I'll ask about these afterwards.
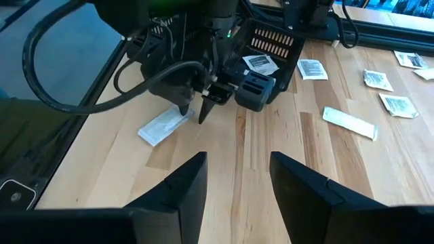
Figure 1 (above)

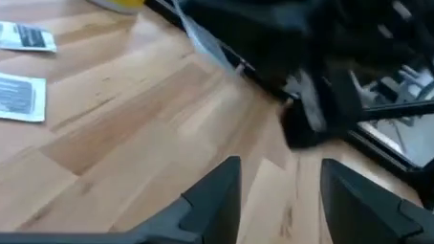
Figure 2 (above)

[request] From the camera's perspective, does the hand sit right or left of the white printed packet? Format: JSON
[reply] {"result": "right"}
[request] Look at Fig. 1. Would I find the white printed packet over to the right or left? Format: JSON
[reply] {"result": "right"}
